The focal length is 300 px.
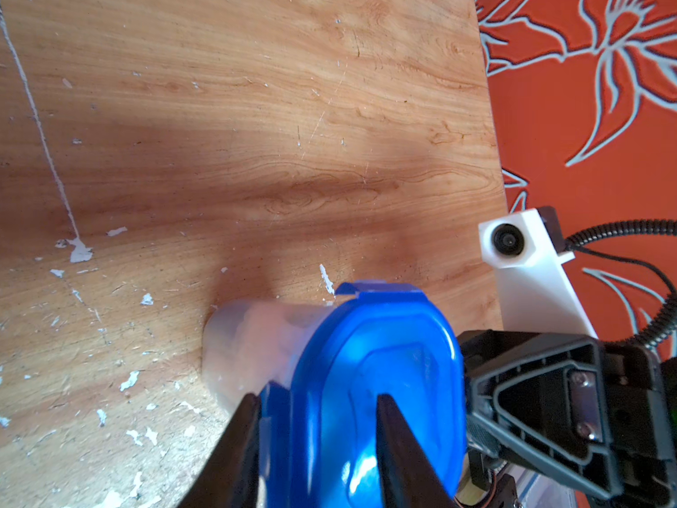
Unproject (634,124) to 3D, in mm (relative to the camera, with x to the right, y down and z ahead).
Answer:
(418, -173, 439)

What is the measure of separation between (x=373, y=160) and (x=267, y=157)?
0.391 feet

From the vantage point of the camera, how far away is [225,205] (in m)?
0.213

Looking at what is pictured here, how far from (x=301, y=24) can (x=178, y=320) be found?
257 millimetres

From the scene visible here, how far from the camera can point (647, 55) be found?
0.417 metres

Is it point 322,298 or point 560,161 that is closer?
point 322,298

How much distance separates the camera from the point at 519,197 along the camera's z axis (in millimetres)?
565

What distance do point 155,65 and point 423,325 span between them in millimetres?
222

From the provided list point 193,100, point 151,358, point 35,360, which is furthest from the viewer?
point 193,100

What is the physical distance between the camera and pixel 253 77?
232 millimetres

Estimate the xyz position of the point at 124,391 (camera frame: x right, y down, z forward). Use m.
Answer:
(-0.125, 0.075, 0.171)

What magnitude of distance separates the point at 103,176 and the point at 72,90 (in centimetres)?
4.8

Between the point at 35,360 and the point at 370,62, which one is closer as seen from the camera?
the point at 35,360

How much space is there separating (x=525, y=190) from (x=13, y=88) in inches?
25.78

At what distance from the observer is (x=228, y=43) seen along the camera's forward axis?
0.221 meters

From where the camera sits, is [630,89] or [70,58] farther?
[630,89]

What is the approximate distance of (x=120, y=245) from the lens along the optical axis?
6.81 inches

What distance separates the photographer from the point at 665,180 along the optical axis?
0.426m

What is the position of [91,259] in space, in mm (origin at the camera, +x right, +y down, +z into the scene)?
(-142, 3, 164)

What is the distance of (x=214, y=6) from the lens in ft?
0.705

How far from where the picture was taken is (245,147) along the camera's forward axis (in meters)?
0.225

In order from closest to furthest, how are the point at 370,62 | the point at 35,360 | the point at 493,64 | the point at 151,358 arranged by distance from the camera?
1. the point at 35,360
2. the point at 151,358
3. the point at 370,62
4. the point at 493,64

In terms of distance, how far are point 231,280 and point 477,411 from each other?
0.166 meters
